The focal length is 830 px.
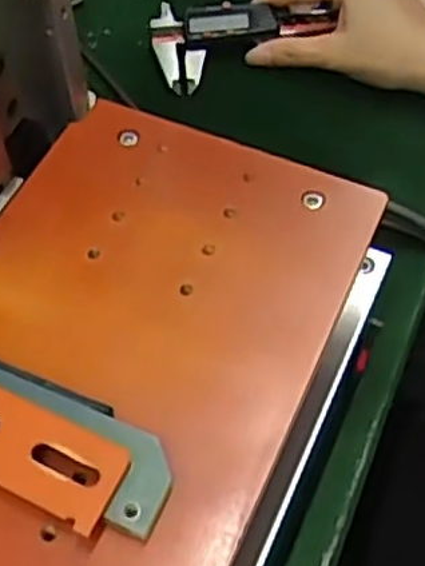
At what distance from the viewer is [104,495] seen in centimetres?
26.2

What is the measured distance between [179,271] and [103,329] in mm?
36

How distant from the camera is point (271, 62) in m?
0.528

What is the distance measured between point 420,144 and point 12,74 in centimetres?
26.3

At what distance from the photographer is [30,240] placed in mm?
325

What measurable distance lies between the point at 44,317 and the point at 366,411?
17.6cm

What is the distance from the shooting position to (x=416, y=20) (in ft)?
1.631

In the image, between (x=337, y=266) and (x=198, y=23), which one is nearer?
(x=337, y=266)

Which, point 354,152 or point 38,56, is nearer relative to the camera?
point 38,56

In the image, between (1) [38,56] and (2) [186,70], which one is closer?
(1) [38,56]

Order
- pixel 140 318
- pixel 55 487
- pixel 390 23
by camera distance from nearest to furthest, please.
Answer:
1. pixel 55 487
2. pixel 140 318
3. pixel 390 23

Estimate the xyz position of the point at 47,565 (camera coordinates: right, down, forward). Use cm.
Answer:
(-5.2, 8.9, 26.5)

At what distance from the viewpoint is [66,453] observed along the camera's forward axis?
0.884 feet

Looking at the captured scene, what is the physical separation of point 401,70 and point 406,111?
29mm

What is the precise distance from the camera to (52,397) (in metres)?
0.281

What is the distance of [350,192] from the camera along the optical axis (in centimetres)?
33.7

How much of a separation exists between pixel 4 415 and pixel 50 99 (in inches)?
5.71

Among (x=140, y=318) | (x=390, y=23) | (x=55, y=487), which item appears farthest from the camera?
(x=390, y=23)

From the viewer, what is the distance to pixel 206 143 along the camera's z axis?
1.158 feet

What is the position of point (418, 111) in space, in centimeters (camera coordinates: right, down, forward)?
(12.7, -10.6, 50.9)

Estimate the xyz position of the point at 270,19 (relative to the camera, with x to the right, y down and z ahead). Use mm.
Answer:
(38, -171, 534)

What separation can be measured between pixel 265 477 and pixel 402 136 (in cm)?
28.1

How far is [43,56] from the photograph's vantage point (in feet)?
1.095
